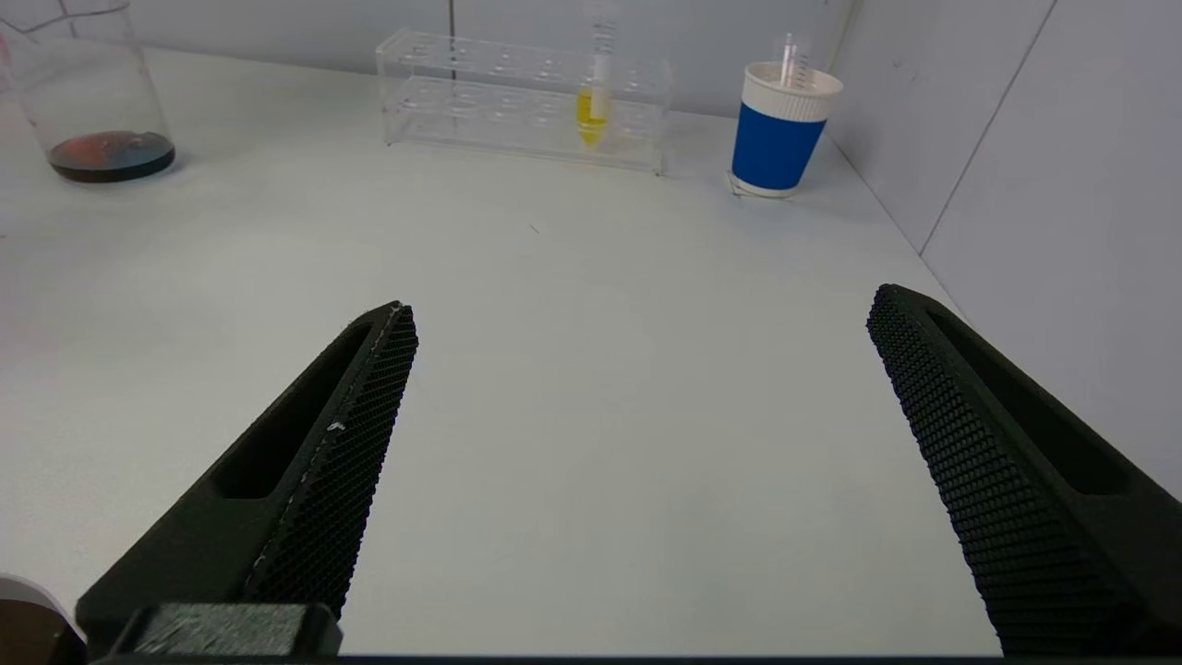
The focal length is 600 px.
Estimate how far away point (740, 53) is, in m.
0.64
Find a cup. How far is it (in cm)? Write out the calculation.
Pixel: (781, 112)
Edges: (770, 197), (792, 87)
Apparent size = √((792 − 770)² + (197 − 87)²) = 112 px
Real size ≈ 8.9 cm
Depth = focal length × real size / apparent size = 600 × 8.9 / 112 = 47.7 cm
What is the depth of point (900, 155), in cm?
50.2
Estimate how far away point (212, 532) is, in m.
0.07
